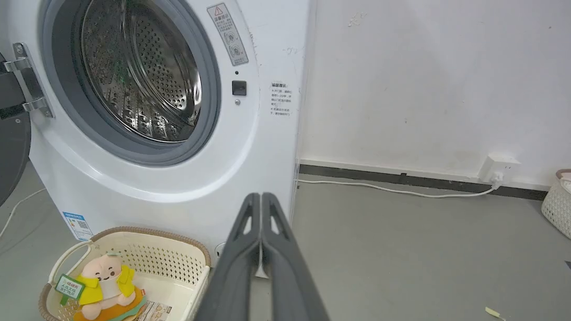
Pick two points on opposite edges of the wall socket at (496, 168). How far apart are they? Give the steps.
Physical size ~ 10.9 cm
Opposite edges: (482, 165), (515, 173)
Apparent size = sqrt((515 - 482)**2 + (173 - 165)**2) = 34 px
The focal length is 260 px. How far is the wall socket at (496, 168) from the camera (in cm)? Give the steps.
Depth = focal length * physical size / apparent size = 260 * 10.9 / 34 = 83.4 cm
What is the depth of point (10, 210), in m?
0.905
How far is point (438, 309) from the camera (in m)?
0.587
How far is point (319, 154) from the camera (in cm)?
97.8
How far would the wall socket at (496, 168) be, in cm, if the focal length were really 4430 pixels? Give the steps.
Depth = focal length * physical size / apparent size = 4430 * 10.9 / 34 = 1420.2 cm
